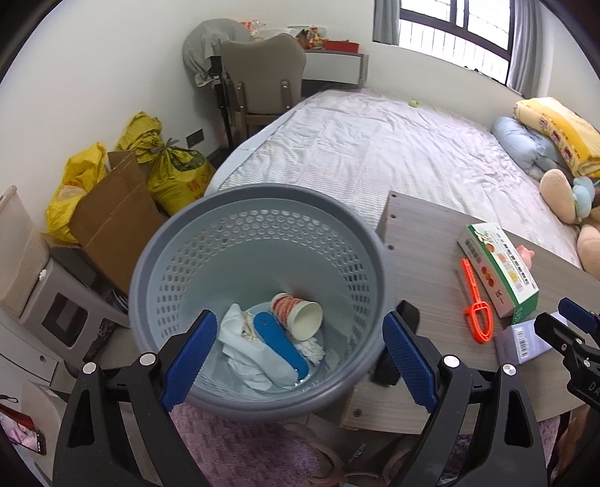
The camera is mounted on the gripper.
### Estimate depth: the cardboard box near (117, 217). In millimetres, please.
The estimated depth of the cardboard box near (117, 217) from the camera is 680 millimetres.

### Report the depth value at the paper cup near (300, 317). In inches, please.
From the lens, the paper cup near (300, 317) is about 14.7 inches away.

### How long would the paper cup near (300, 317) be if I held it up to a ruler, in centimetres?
The length of the paper cup near (300, 317) is about 9.2 centimetres.

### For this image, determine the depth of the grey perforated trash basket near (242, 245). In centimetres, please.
The range from the camera to the grey perforated trash basket near (242, 245) is 34.0 centimetres.

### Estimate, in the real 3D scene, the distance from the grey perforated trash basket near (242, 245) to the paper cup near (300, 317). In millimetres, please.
The paper cup near (300, 317) lies at a distance from the grey perforated trash basket near (242, 245) of about 151 millimetres.

